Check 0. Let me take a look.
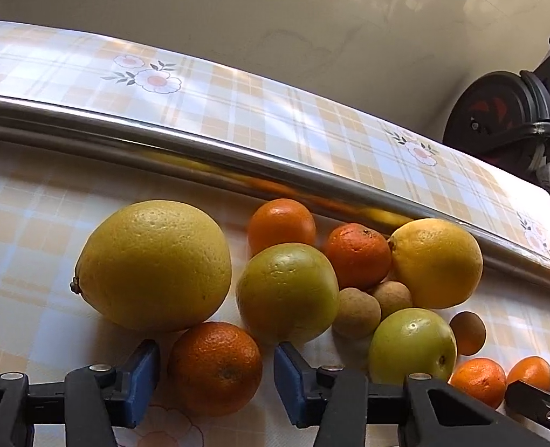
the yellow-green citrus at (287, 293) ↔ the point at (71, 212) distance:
12.4 centimetres
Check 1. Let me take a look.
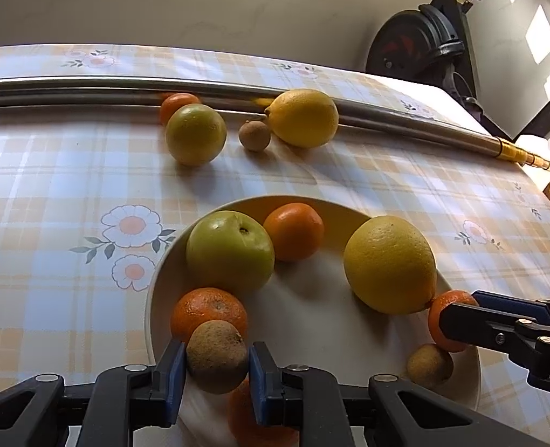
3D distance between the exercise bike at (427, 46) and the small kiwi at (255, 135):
111.5 centimetres
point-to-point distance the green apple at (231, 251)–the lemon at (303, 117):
18.8 centimetres
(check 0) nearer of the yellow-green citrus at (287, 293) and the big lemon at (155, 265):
The big lemon
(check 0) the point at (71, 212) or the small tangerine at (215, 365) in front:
The small tangerine at (215, 365)
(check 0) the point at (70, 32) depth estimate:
34.2 centimetres
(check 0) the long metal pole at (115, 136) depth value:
21.8 centimetres
